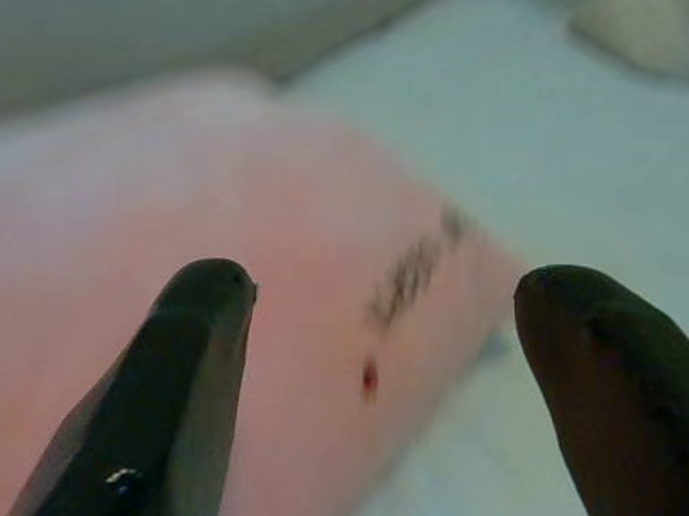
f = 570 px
How far back from the lens is the surface at (405,317), in cm? Number only.
Answer:
24.0
What is the distance between the camera and the surface at (638,372), in cm? Number only.
Answer:
6.9
Of the surface at (343,301) and the surface at (180,339), is the latter farther from the camera? True or false?
Answer:
False.
Please give distance of the surface at (180,339) from the surface at (405,317). In cm, please. Number only.
Answer:
17.4
Next: the surface at (343,217) or the surface at (412,447), which is closer to the camera?
Answer:
surface at (343,217)
What's the spatial distance between the surface at (343,301) and the surface at (493,498), in cm? Number only.
Answer:
15.0
Tell me the distance from the viewpoint to the surface at (493,498). In cm, please. Number only.
Answer:
30.3
